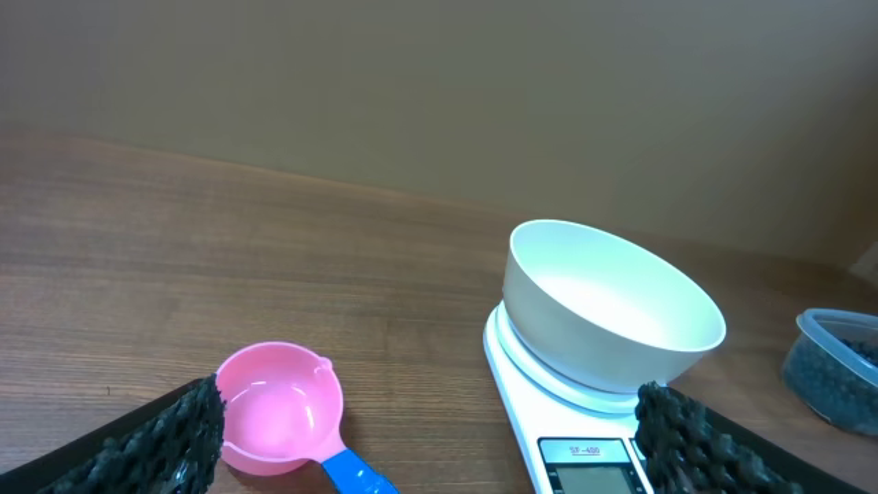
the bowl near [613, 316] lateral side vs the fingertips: right
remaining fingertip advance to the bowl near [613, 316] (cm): 26.0
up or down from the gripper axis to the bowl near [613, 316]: down
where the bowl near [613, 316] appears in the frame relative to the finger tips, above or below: above
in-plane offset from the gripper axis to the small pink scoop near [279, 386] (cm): 10.0 left, 12.8 down
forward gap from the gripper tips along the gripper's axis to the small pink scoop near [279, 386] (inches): 5.5
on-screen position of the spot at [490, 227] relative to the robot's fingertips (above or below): above
